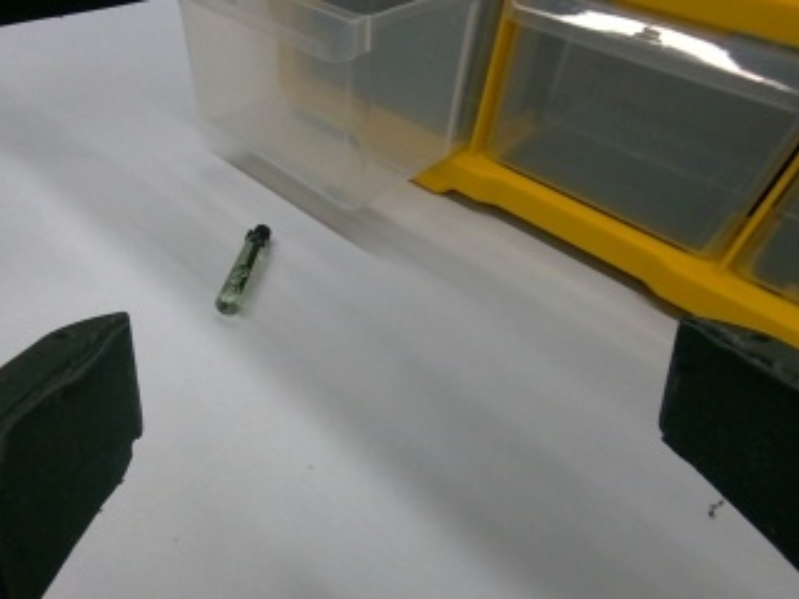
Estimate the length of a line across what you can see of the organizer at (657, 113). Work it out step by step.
Actual size ≈ 11.1 cm
Edge pixels: (504, 91), (785, 161)
Size in the image = √((785 − 504)² + (161 − 91)²) = 290 px
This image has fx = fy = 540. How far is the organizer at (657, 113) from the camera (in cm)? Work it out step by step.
Depth = focal length × actual size / size in the image = 540 × 11.1 / 290 = 20.7 cm
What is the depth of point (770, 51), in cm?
17.2
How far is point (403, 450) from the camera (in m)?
0.18
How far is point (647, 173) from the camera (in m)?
0.22
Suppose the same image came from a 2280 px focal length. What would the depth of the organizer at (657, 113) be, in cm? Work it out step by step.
Depth = focal length × actual size / size in the image = 2280 × 11.1 / 290 = 87.3 cm
